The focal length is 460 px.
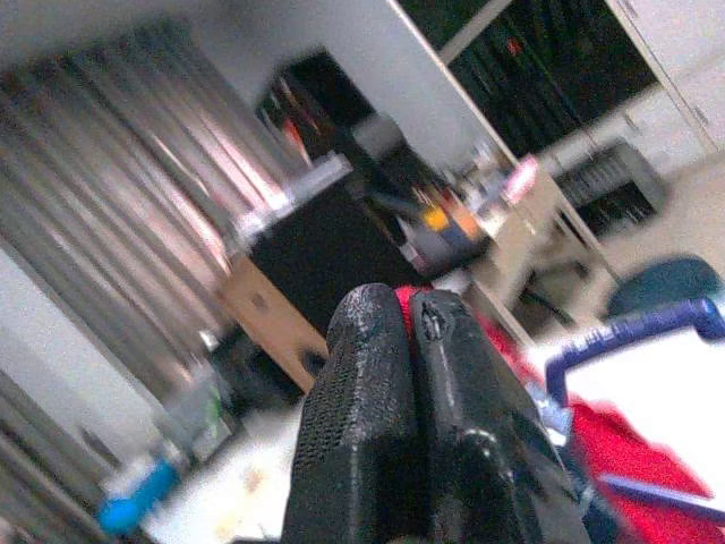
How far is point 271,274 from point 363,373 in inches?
27.23

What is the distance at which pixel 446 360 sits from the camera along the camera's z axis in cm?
6.7

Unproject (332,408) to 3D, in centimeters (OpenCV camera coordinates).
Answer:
(-0.5, 1.8, 6.2)

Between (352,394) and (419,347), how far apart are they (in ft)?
0.055

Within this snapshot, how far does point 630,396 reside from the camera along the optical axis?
1.333 feet

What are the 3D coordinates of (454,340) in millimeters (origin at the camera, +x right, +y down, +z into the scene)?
(14, 11, 71)

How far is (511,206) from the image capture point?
111.2 cm

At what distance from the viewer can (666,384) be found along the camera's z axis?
1.280ft

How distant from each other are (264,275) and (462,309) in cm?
68.3

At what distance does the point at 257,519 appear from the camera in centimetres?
71.6

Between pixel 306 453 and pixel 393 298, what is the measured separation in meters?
0.034

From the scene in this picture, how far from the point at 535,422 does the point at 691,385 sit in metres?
0.397

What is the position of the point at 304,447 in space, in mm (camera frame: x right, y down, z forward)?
(-8, 24, 62)

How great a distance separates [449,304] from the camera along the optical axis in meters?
0.080

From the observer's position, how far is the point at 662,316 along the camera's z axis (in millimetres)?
207

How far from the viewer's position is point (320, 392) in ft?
0.219

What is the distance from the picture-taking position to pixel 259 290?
783mm
